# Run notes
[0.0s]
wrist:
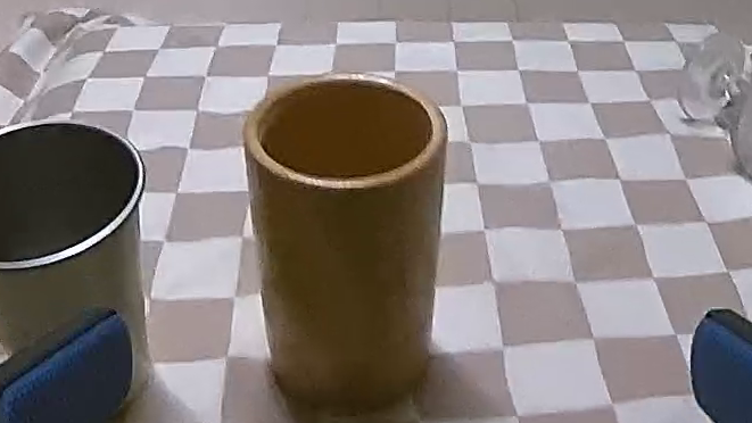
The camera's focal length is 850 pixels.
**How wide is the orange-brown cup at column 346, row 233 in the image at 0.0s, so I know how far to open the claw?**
65 mm.

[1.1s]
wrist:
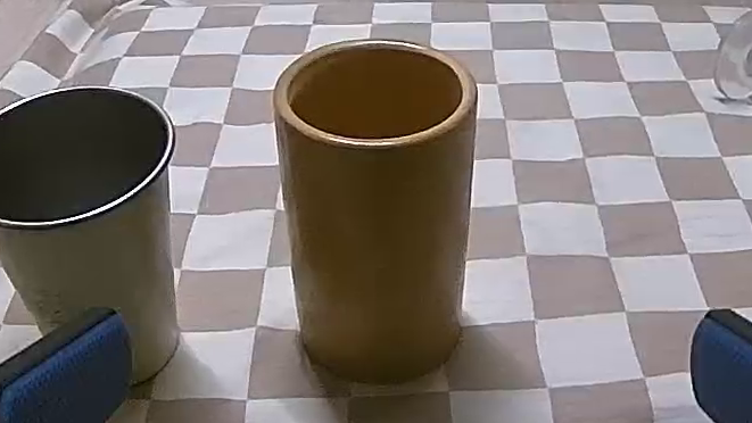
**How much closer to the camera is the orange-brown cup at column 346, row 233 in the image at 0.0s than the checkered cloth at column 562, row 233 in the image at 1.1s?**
128 mm.

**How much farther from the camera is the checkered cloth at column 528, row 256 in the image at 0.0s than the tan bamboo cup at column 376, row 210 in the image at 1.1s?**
132 mm.

